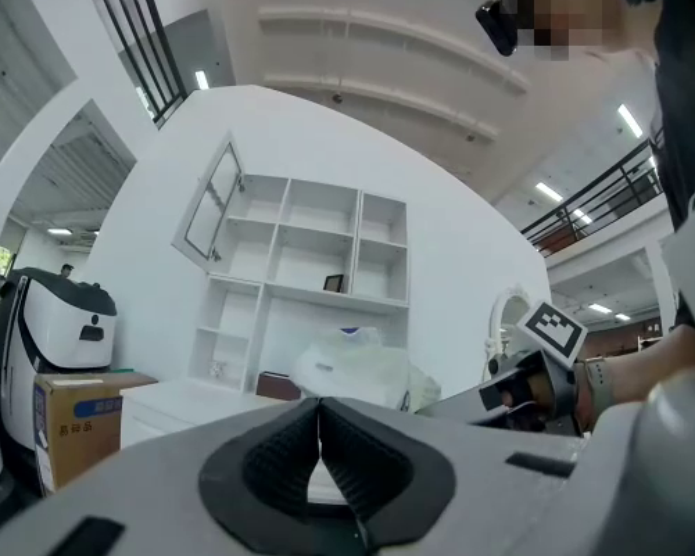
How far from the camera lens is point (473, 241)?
61.25 inches

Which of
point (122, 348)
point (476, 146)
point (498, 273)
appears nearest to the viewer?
point (122, 348)

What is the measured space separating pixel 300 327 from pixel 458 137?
4.02 metres

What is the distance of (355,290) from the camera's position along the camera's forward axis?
1214mm

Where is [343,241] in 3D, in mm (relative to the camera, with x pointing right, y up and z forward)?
(-20, 194, 1121)

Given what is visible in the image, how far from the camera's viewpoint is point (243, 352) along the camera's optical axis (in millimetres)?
997

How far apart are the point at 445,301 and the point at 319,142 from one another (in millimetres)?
1548

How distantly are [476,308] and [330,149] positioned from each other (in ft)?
5.30

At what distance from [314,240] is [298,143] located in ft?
3.26

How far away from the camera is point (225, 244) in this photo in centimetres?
100.2

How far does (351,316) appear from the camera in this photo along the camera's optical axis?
1.18 metres

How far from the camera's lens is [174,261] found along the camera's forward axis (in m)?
1.07

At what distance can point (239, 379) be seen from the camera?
0.91 meters

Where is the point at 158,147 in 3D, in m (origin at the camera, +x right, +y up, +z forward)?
(-1.693, 1.291, 1.335)

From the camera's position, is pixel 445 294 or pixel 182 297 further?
pixel 445 294

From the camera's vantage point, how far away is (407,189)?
1.58 metres

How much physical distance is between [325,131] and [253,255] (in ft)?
4.27

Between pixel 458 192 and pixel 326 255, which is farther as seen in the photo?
pixel 458 192

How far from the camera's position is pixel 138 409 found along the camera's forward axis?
1.156 feet

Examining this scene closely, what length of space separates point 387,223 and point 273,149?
1.07 m

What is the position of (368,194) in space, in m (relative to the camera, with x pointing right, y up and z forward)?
(0.125, 0.475, 1.176)

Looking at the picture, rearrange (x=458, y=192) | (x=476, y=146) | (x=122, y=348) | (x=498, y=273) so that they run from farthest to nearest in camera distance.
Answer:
(x=476, y=146) > (x=458, y=192) > (x=498, y=273) > (x=122, y=348)

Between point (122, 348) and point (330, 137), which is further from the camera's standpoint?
point (330, 137)
